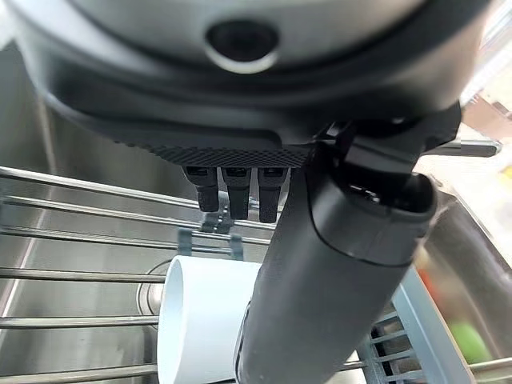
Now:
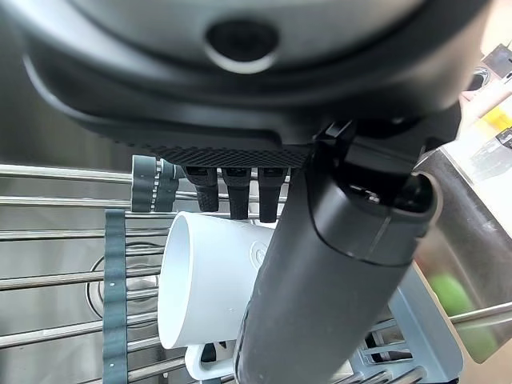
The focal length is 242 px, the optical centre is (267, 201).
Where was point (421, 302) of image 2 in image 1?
[438, 335]
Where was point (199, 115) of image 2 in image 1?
on the gripper
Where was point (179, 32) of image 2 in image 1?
on the gripper
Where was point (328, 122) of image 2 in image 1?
on the gripper
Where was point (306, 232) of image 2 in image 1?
on the gripper
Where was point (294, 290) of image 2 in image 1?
moved
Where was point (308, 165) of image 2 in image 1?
on the gripper
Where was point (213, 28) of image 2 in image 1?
on the gripper
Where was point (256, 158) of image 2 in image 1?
on the gripper
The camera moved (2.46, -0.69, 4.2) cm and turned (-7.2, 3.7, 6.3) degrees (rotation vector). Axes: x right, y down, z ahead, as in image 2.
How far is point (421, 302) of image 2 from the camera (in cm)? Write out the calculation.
Match in image 1: (438, 335)
Lens distortion: small
With the camera's turn undone = (438, 335) rotated by (7.2, -3.7, -6.3) degrees = (418, 277)
Shift in y = 277 − 302 = -25 px
Pixels from centre = 277 − 201 = 76 px
Depth = (focal length × move down − pixels from centre × move ahead) ÷ shift = (242 × (-0.69) − 76 × 4.2) ÷ (-25) = (-166.98 − 319.2) ÷ (-25) = -486.18 ÷ (-25) = 19.4 cm
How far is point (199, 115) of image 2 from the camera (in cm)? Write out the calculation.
Match in image 1: it moves with the camera, so can't triangulate
Depth by eye ≈ 5.8 cm
